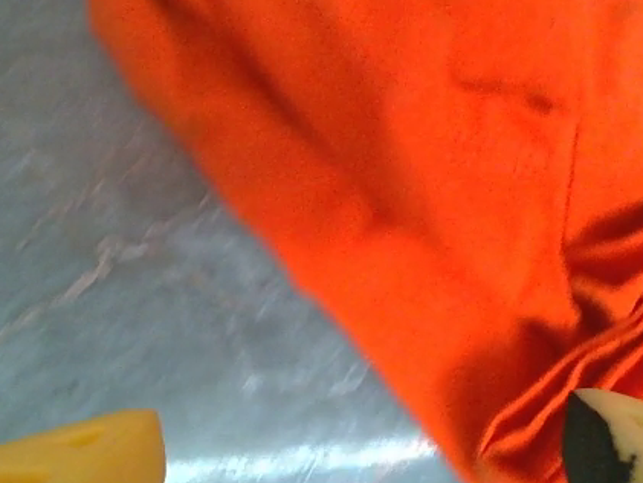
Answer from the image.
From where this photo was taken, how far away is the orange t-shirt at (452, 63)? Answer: I'd say 15.4 cm.
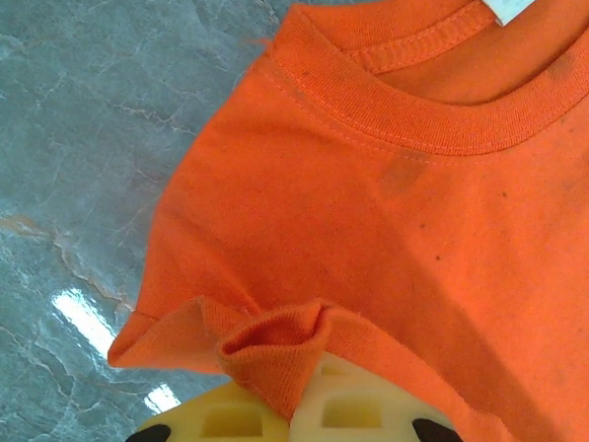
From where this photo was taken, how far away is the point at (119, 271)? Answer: I'd say 15.2 cm.
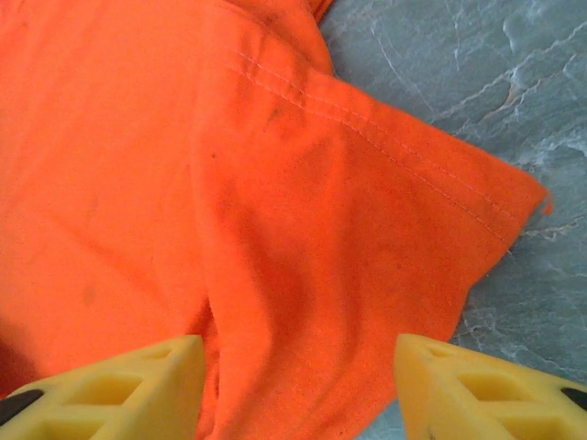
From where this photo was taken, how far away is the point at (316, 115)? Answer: I'd say 12.6 cm.
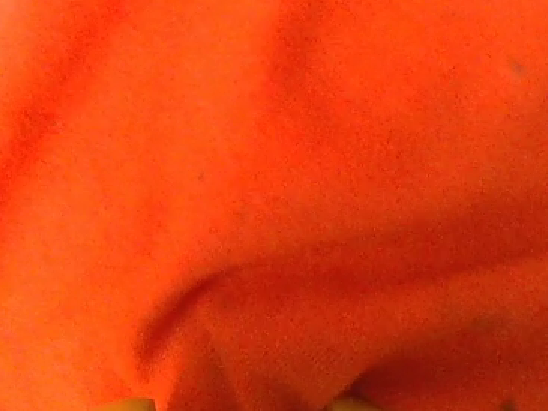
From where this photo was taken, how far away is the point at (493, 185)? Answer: I'd say 8.2 cm.
